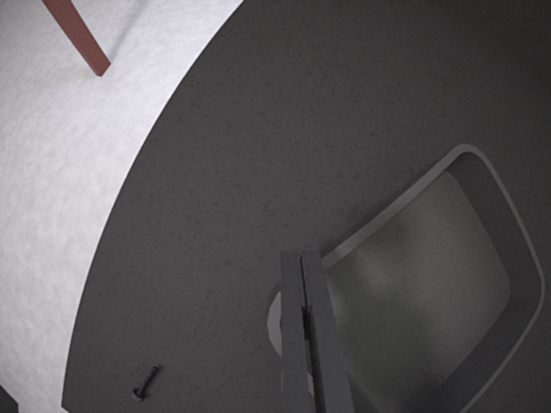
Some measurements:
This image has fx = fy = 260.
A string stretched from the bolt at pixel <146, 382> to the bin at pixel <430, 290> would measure 28.3 cm.
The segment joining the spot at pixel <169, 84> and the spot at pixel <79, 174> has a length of 56.6 cm.
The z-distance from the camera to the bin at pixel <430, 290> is 22.1 cm.
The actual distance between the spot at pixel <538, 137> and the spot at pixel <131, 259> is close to 61.2 cm.
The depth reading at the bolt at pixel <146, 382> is 18.5 cm.
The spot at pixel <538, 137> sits 28.2 cm from the camera.
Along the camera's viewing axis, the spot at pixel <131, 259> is 21.7 cm out.
